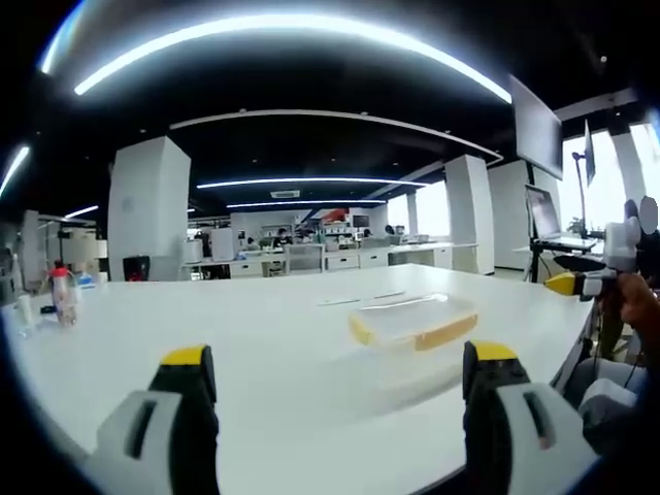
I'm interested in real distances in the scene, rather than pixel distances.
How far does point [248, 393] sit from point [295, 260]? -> 2.24 m
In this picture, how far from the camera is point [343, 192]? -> 5.89 m
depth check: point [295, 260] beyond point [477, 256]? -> nope
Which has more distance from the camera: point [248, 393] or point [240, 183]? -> point [240, 183]
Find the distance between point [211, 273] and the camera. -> 2.82 m
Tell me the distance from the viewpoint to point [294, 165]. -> 4.51 m
